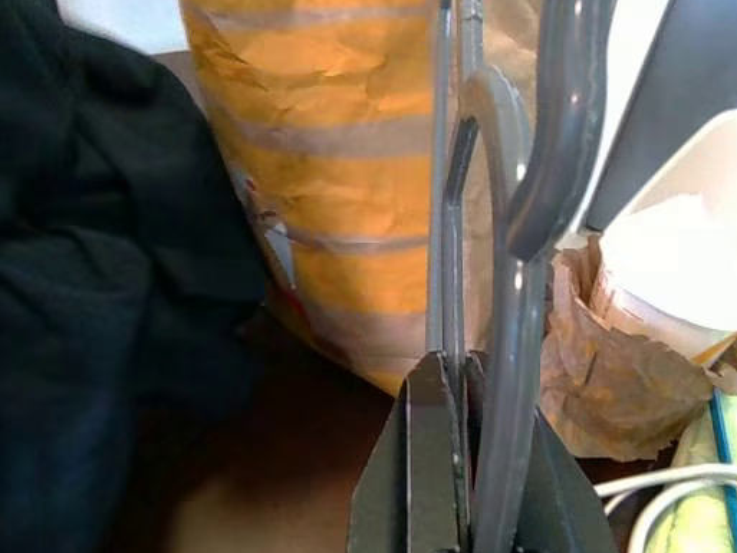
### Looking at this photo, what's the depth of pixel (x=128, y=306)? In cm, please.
22.9

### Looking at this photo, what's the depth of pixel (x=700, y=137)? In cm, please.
79.9

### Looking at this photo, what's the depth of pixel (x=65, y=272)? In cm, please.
21.9

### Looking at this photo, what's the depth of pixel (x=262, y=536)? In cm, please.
26.8

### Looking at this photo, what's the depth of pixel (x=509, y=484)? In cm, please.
5.9

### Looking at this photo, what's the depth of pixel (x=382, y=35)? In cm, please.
20.5

